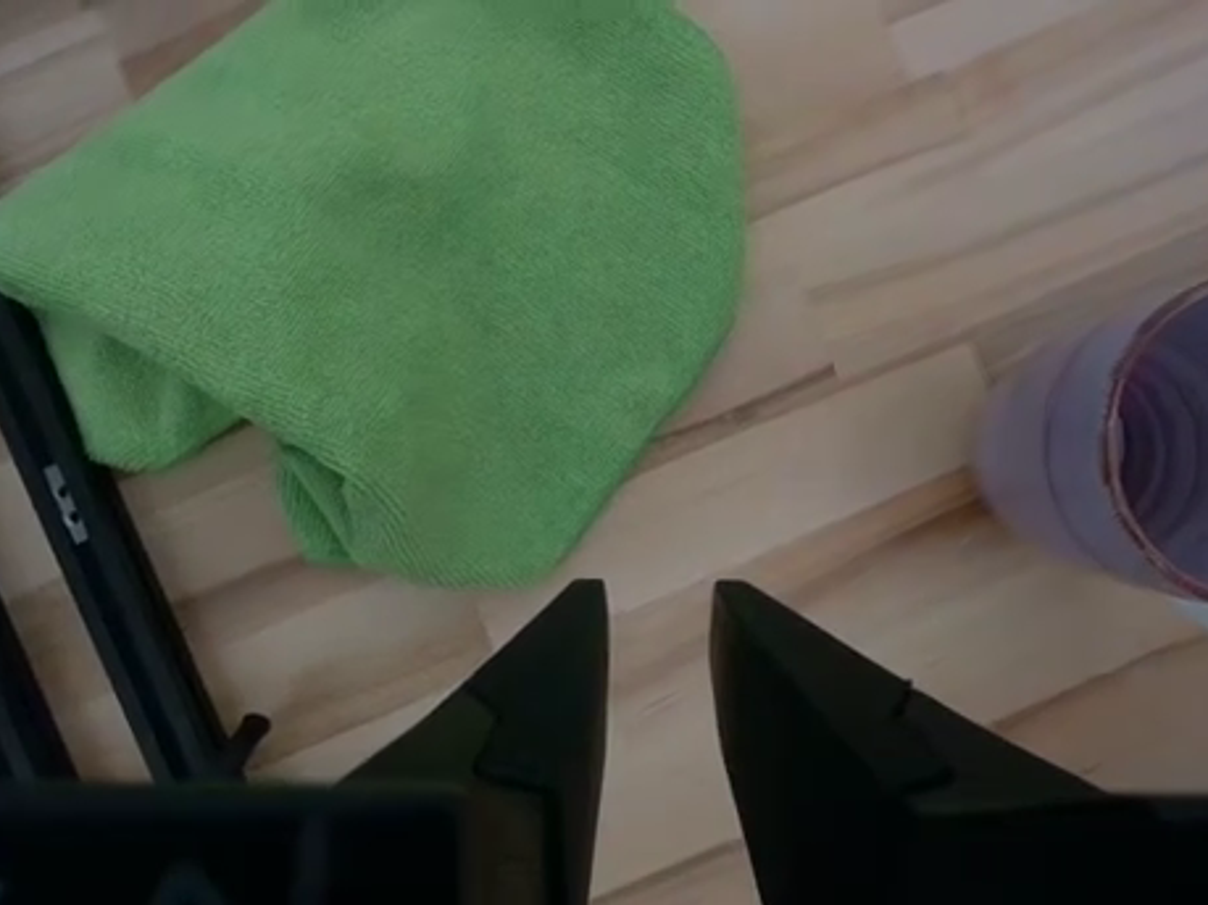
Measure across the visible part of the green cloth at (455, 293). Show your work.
Actual span: about 24.0 cm
Edges: (6, 293), (738, 293)
Span in pixels = 738 - 6 = 732 px
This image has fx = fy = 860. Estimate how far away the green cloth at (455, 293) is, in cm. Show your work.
Distance from the camera = focal length * actual span / span in pixels = 860 * 24.0 / 732 = 28.2 cm
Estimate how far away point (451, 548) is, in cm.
28.5
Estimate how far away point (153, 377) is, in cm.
28.2
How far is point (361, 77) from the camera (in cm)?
28.9
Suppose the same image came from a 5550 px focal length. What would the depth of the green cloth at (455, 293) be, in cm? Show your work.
Distance from the camera = focal length * actual span / span in pixels = 5550 * 24.0 / 732 = 182.0 cm
